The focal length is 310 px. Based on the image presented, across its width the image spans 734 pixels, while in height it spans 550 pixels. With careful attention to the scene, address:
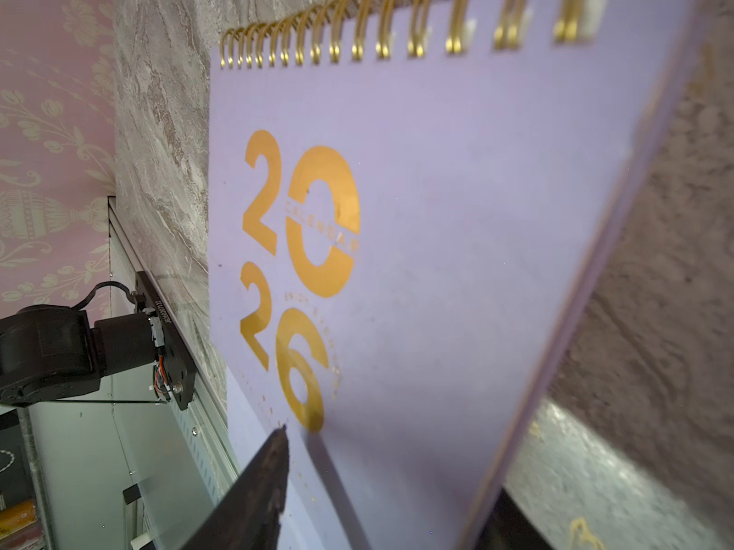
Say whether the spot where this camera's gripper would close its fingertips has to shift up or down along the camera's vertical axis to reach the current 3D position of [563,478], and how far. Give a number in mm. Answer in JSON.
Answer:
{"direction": "down", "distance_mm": 18}

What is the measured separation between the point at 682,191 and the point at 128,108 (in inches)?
21.53

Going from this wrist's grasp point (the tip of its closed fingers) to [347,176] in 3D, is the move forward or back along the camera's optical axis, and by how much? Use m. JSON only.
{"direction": "back", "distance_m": 0.022}

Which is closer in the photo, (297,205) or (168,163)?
(297,205)

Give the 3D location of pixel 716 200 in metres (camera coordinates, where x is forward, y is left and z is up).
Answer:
(0.079, -0.088, 0.018)

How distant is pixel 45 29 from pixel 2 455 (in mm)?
928

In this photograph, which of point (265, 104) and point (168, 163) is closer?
point (265, 104)

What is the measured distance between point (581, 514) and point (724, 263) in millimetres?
87

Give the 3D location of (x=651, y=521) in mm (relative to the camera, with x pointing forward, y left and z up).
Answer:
(97, -86, -70)

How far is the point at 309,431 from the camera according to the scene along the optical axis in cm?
10.9

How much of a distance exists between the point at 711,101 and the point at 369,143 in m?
0.087

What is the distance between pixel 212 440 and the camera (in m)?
0.336

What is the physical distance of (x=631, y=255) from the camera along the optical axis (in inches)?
3.60

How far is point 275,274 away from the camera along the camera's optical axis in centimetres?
11.1

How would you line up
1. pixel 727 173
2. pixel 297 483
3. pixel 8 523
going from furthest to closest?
pixel 8 523, pixel 297 483, pixel 727 173

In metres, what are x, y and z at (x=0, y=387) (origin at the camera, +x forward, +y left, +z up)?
(0.273, 0.331, -0.095)

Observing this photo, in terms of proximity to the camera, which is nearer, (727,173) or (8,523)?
(727,173)

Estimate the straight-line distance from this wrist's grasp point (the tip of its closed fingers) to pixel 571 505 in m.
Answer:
0.078

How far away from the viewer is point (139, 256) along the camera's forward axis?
1.491 ft

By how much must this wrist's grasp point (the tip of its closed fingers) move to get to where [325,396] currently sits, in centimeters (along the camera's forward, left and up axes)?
(0.3, 1.2, 1.3)

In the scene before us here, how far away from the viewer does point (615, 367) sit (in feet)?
0.319

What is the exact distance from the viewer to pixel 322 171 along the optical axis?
0.265ft

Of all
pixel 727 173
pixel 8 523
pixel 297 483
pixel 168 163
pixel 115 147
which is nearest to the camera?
pixel 727 173

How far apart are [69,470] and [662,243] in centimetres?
128.8

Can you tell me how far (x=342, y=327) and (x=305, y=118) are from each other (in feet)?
0.179

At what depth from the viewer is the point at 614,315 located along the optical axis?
0.096 meters

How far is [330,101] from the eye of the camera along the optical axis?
75 millimetres
